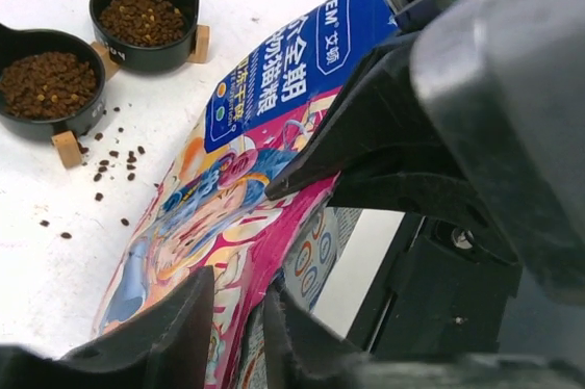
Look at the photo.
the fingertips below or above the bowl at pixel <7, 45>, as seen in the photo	below
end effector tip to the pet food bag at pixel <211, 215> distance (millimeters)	82
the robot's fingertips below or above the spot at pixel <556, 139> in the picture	below
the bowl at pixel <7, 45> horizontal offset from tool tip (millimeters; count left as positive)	+262
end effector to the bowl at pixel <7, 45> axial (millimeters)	347
